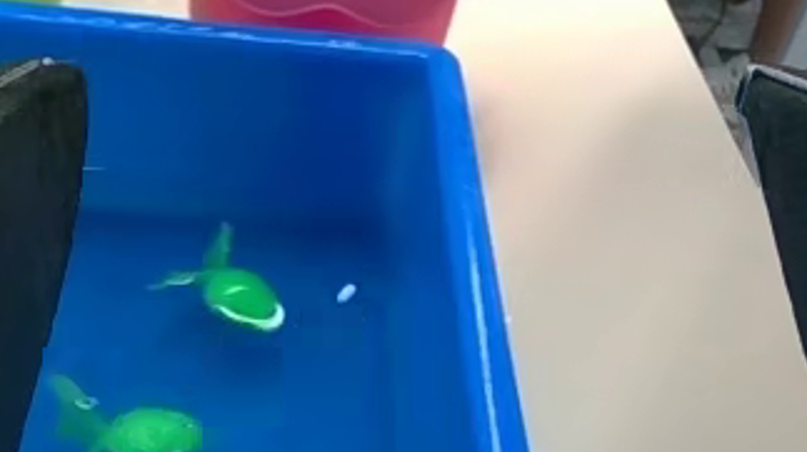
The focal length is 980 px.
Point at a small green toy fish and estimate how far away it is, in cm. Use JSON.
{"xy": [148, 440], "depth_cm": 23.0}
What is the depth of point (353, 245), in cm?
31.1
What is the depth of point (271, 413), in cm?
25.4
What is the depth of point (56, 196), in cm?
8.8
